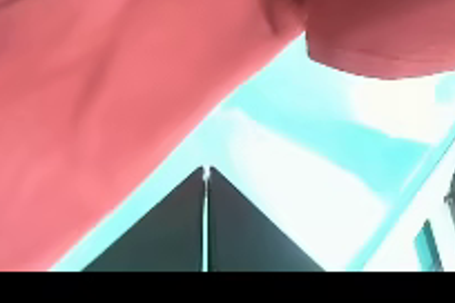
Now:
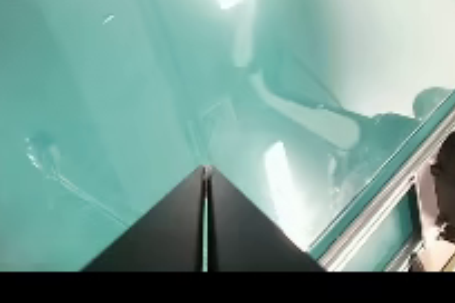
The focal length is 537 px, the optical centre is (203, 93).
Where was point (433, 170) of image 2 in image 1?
[447, 200]
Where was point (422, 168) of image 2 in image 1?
[434, 201]
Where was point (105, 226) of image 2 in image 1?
out of view
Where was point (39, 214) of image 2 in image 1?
out of view
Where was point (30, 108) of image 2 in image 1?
out of view
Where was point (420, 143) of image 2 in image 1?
[428, 174]
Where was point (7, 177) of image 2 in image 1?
out of view
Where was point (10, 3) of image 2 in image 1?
out of view
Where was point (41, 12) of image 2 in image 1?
out of view
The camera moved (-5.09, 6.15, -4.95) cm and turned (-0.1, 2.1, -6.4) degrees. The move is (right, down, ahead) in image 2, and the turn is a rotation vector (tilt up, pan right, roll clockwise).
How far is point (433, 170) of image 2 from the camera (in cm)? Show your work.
In image 1: (447, 200)
Lens distortion: small
With the camera's turn undone = (447, 200) rotated by (0.1, -2.1, 6.4) degrees = (410, 222)
Parallax in y = 222 - 170 = 52 px
Pixels from centre = 222 - 93 = 129 px
Depth = (focal length * move down - pixels from centre * move ahead) / parallax = (537 * 6.15 - 129 * (-4.95)) / 52 = (3302.55 - (-638.55)) / 52 = 3941.1 / 52 = 75.8 cm
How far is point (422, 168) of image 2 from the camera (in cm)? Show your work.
In image 1: (434, 201)
Lens distortion: small
With the camera's turn undone = (434, 201) rotated by (0.1, -2.1, 6.4) degrees = (398, 222)
Parallax in y = 222 - 168 = 54 px
Pixels from centre = 222 - 93 = 129 px
Depth = (focal length * move down - pixels from centre * move ahead) / parallax = (537 * 6.15 - 129 * (-4.95)) / 54 = (3302.55 - (-638.55)) / 54 = 3941.1 / 54 = 73.0 cm
